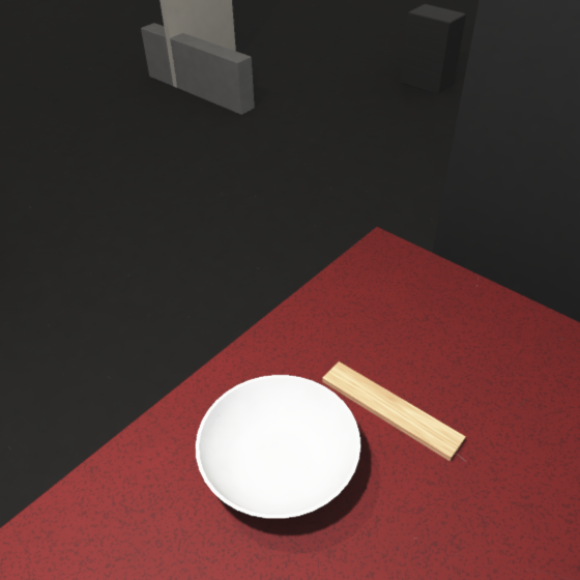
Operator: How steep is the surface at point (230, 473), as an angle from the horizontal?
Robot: roughly 37 deg
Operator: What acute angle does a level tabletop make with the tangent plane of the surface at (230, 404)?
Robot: roughly 60 deg
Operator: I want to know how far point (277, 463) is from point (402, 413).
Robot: roughly 0.151m
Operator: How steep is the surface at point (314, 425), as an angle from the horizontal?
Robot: roughly 39 deg
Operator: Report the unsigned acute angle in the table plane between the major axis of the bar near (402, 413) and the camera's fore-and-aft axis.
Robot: roughly 50 deg
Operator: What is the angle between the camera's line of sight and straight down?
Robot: roughly 47 deg
